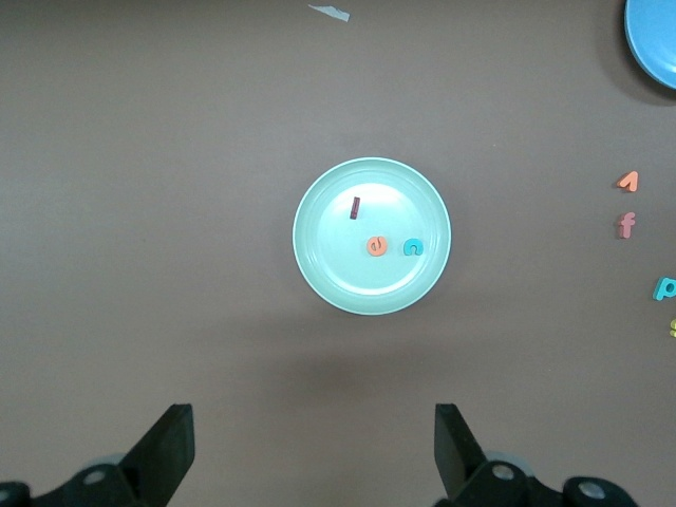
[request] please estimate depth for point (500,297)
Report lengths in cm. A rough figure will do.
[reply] That's 54 centimeters.
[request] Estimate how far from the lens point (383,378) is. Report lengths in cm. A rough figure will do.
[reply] It's 55 centimeters away.
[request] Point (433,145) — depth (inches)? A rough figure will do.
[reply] I'd estimate 21 inches.
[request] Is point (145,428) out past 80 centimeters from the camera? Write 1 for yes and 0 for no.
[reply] 0
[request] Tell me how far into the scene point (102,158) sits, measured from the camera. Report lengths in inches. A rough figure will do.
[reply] 21 inches, roughly.
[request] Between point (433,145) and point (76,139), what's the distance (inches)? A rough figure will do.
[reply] ~18 inches
